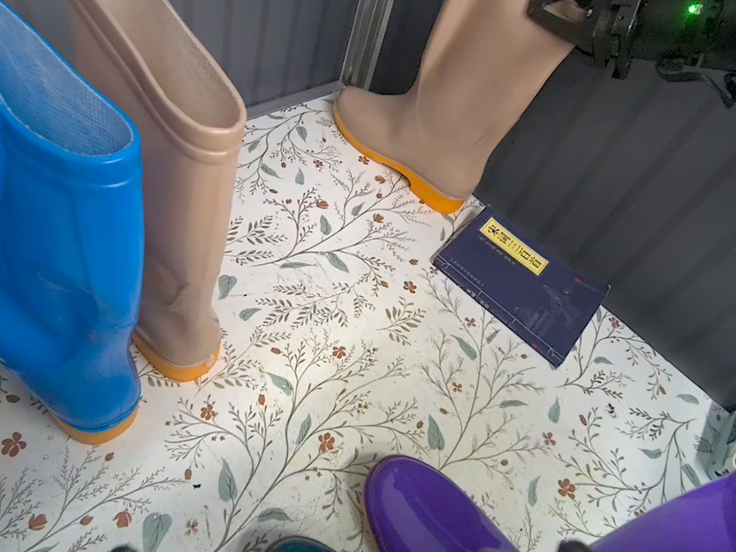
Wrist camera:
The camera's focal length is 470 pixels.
how big is the dark blue book lengthwise

18.5 cm.

What's the distance to the dark blue book from the camera position?

58.2 cm.

From this vantage point, how far off is the bright blue rain boot at (12, 149)?

18.4 cm.

